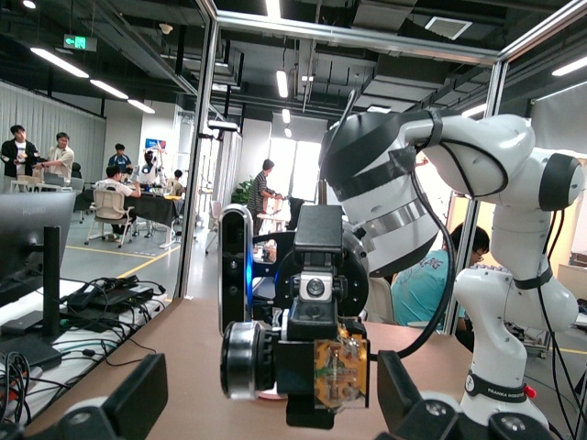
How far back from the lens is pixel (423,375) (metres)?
1.138 metres

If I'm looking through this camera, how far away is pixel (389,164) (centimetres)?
40.4 centimetres

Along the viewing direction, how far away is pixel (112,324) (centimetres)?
115.8 centimetres

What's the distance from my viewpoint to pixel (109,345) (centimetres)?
104.5 centimetres

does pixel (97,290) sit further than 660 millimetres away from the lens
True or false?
true

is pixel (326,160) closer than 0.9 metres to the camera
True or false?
true

